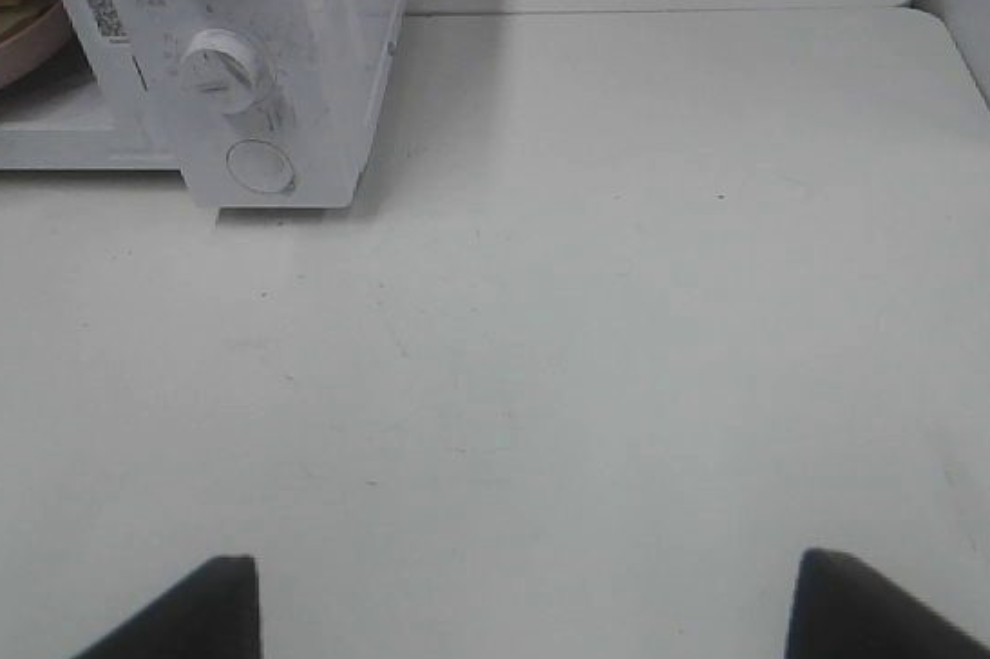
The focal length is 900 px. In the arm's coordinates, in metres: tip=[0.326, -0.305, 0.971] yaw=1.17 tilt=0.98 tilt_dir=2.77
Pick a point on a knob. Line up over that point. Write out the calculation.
Knob: at (221, 66)
Going straight down, the gripper lands: below the picture
Offset right in the picture ≈ -0.145 m
Offset up in the picture ≈ 0.334 m
Picture right, in the arm's axes = (cos(yaw), sin(yaw)) = (cos(1.17), sin(1.17)) = (0.390, 0.921)
Picture up, in the arm's axes = (-sin(yaw), cos(yaw)) = (-0.921, 0.390)
Move = offset right × picture right + offset up × picture up = -0.145 × (0.390, 0.921) + 0.334 × (-0.921, 0.390) = (-0.364, -0.003) m
Goal = tip + move = (0.326, -0.305) + (-0.364, -0.003) = (-0.038, -0.308) m
Distance to move = √((-0.364)² + (-0.003)²) = 0.364 m
Lined up already (within 0.02 m)? 0.364 ≥ 0.02, so no
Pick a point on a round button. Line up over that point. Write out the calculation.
Round button: at (257, 165)
Going straight down, the gripper lands: below the picture
Offset right in the picture ≈ -0.148 m
Offset up in the picture ≈ 0.347 m
Picture right, in the arm's axes = (cos(yaw), sin(yaw)) = (cos(1.17), sin(1.17)) = (0.390, 0.921)
Picture up, in the arm's axes = (-sin(yaw), cos(yaw)) = (-0.921, 0.390)
Move = offset right × picture right + offset up × picture up = -0.148 × (0.390, 0.921) + 0.347 × (-0.921, 0.390) = (-0.377, -0.001) m
Goal = tip + move = (0.326, -0.305) + (-0.377, -0.001) = (-0.051, -0.306) m
Distance to move = √((-0.377)² + (-0.001)²) = 0.377 m
Lined up already (within 0.02 m)? 0.377 ≥ 0.02, so no
